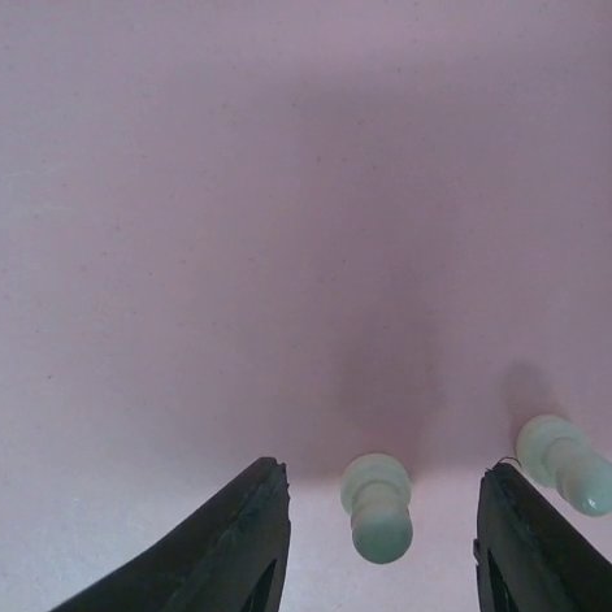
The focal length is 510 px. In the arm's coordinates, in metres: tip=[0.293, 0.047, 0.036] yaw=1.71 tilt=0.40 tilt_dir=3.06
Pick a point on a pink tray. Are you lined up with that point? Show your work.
Pink tray: pixel (307, 234)
Going straight down, the gripper lands at: (383, 464)
Error right in the picture ≈ -0.017 m
Error up in the picture ≈ 0.050 m
Picture right, in the arm's axes = (cos(yaw), sin(yaw)) = (cos(1.71), sin(1.71)) = (-0.139, 0.990)
Picture up, in the arm's axes = (-sin(yaw), cos(yaw)) = (-0.990, -0.139)
Move = error right · picture right + error up · picture up = -0.017 · (-0.139, 0.990) + 0.050 · (-0.990, -0.139) = (-0.047, -0.024) m
Goal = tip + move = (0.293, 0.047) + (-0.047, -0.024) = (0.246, 0.023) m
Distance to move = √((-0.047)² + (-0.024)²) = 0.053 m
Lined up (within 0.02 m)? 0.053 ≥ 0.02, so no
